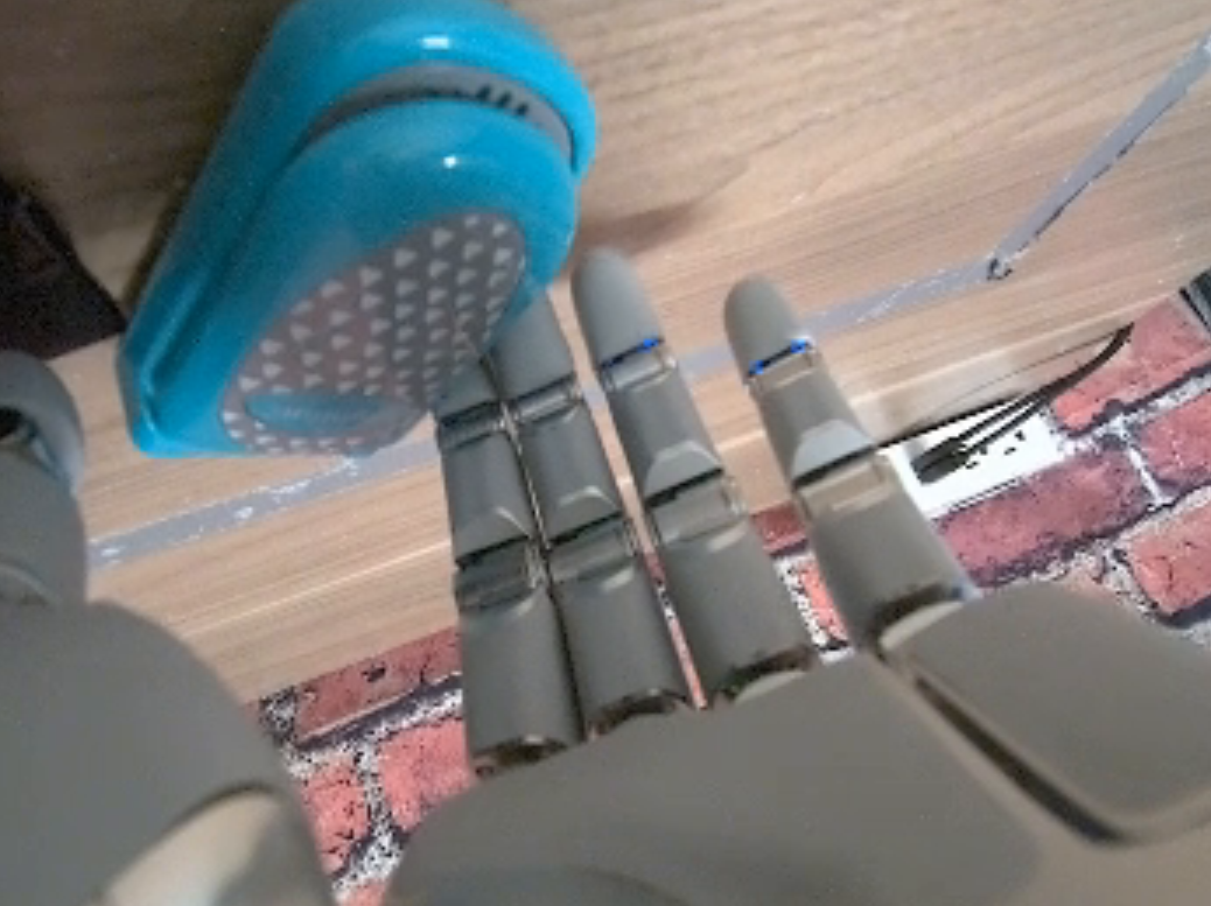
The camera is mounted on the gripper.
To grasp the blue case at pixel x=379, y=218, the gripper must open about 47 mm.
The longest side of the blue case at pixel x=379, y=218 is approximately 75 mm.
